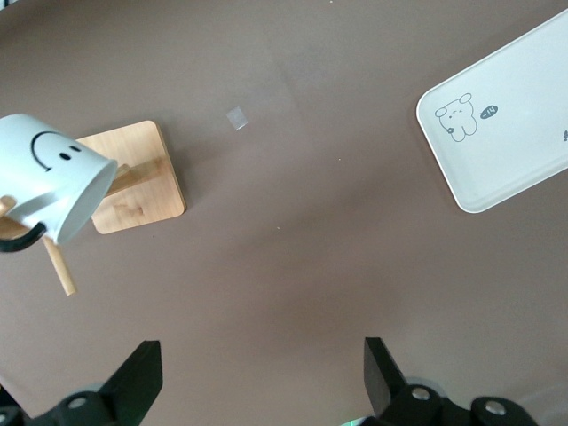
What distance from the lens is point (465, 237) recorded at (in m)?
0.585

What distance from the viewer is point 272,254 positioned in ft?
1.970

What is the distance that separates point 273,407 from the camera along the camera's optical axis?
2.264ft

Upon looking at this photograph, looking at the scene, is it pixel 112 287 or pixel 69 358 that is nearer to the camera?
pixel 112 287

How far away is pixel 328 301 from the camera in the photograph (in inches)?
24.52

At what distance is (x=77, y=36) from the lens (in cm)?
51.1

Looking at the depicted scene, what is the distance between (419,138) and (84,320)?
2.232 feet

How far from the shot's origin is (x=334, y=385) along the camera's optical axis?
2.207ft

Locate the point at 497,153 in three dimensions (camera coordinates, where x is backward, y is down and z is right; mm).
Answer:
(-544, -102, 336)

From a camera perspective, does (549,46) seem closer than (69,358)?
Yes

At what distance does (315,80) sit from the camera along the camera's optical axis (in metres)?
0.522

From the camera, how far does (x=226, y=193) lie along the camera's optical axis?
1.876 ft

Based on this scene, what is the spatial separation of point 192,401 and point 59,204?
1.891ft

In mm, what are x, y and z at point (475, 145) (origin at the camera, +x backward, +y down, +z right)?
(-541, -114, 299)

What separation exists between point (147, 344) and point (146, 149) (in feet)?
1.532

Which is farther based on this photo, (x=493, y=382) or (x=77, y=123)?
(x=493, y=382)

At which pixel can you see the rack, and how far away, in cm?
(142,178), 56.2 cm

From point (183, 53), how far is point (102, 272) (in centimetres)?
40.1
